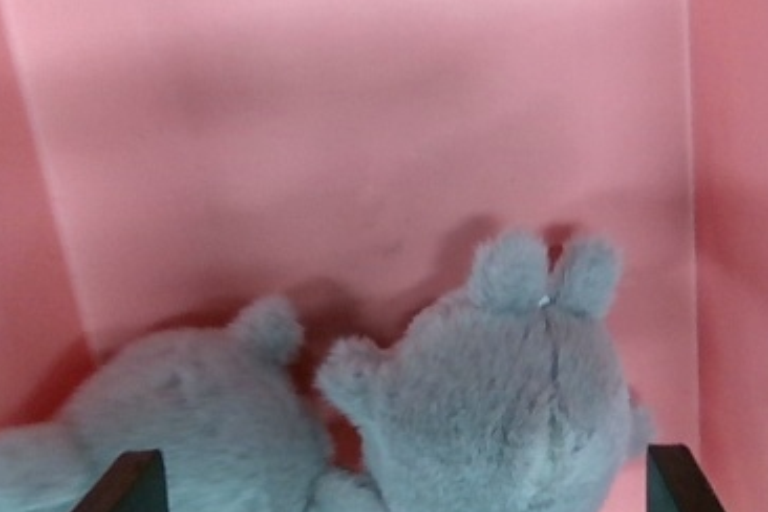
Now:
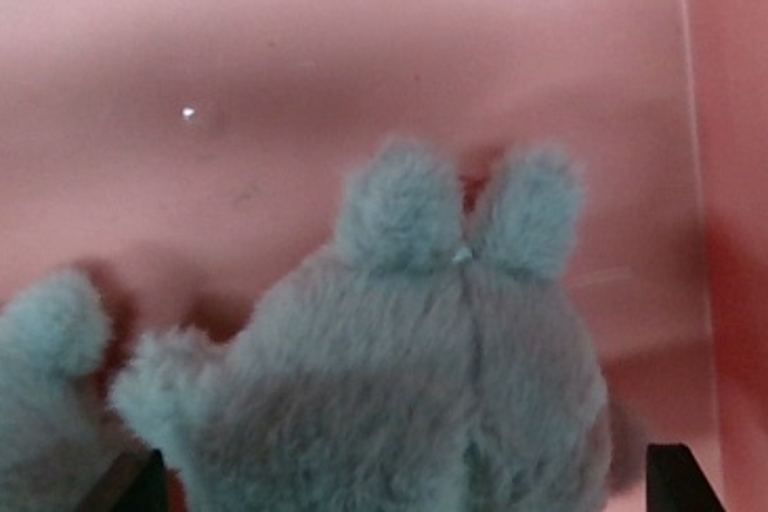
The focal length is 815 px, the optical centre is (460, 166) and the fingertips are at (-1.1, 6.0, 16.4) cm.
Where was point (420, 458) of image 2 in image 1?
[524, 423]
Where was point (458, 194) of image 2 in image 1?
[546, 265]
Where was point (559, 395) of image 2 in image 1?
[601, 391]
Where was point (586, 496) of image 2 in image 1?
[614, 454]
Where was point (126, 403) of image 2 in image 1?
[327, 384]
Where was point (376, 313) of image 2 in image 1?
[496, 336]
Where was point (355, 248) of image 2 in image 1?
[483, 296]
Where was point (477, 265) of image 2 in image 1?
[553, 308]
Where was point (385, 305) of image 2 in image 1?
[501, 331]
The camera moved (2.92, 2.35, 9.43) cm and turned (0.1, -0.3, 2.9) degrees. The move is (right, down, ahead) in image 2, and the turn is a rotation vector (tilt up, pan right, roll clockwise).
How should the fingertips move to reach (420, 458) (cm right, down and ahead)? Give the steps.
In image 1: (524, 423)
Lens distortion: small
Without the rotation = (524, 423) rotated by (-0.1, 0.3, -2.9) degrees = (541, 421)
Parallax in x = 541 - 420 = 121 px
Pixels from centre = 541 - 460 = 81 px
Depth = (focal length * move right - pixels from centre * move ahead) / parallax = (815 * 2.92 - 81 * 9.43) / 121 = (2379.8 - 763.83) / 121 = 1615.97 / 121 = 13.4 cm
Right of the camera = (x - centre x) * depth / focal length = (420 - 460) * 13.4 / 815 = -0.7 cm
Down from the camera = (y - centre y) * depth / focal length = (458 - 166) * 13.4 / 815 = 4.8 cm
From the fingertips = (right, down, depth) - fingertips = (-0.7, 4.8, 13.4) - (-1.1, 6.0, 16.4) = (0.4, -1.2, -3.0) cm
Between the fingers? maybe
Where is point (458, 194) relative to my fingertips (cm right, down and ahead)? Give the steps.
In image 1: (546, 265)
Lens distortion: small
Without the rotation = (546, 265) rotated by (-0.1, 0.3, -2.9) degrees = (555, 262)
Parallax in x = 555 - 458 = 97 px
Pixels from centre = 555 - 460 = 95 px
Depth = (focal length * move right - pixels from centre * move ahead) / parallax = (815 * 2.92 - 95 * 9.43) / 97 = (2379.8 - 895.85) / 97 = 1483.95 / 97 = 15.3 cm
Right of the camera = (x - centre x) * depth / focal length = (458 - 460) * 15.3 / 815 = 0.0 cm
Down from the camera = (y - centre y) * depth / focal length = (194 - 166) * 15.3 / 815 = 0.5 cm
From the fingertips = (right, down, depth) - fingertips = (0.0, 0.5, 15.3) - (-1.1, 6.0, 16.4) = (1.1, -5.5, -1.1) cm
Between the fingers? no
